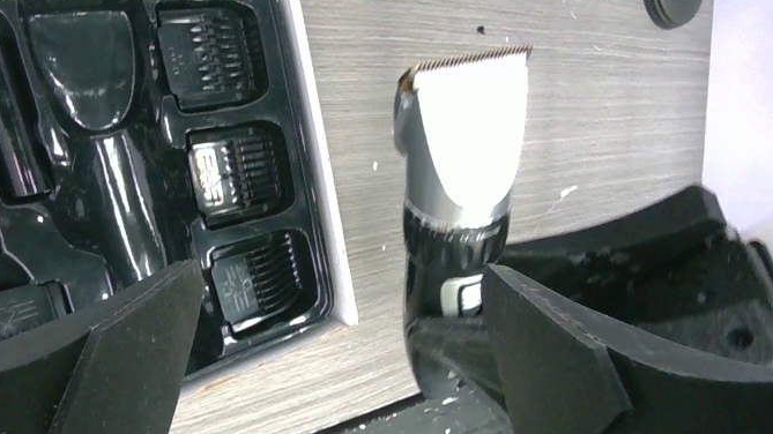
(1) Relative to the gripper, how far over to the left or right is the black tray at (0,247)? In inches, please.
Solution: Roughly 5.7 inches left.
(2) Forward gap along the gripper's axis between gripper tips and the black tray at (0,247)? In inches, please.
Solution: 1.7 inches or so.
